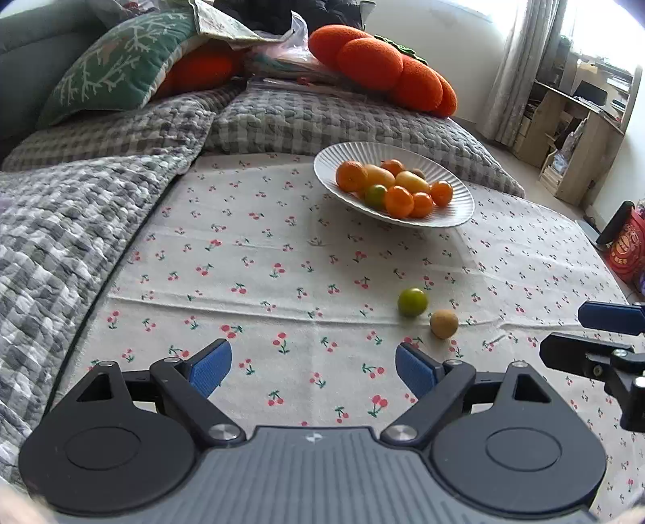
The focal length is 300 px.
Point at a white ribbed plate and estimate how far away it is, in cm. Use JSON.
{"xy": [460, 212], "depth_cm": 33.2}
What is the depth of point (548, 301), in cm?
29.9
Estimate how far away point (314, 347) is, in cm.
23.2
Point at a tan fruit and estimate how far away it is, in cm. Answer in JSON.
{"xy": [444, 323], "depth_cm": 23.9}
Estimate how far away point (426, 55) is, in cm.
172.9
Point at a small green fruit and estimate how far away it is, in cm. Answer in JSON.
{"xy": [412, 302], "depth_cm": 25.1}
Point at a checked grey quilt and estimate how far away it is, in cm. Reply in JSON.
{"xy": [81, 226], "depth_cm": 22.9}
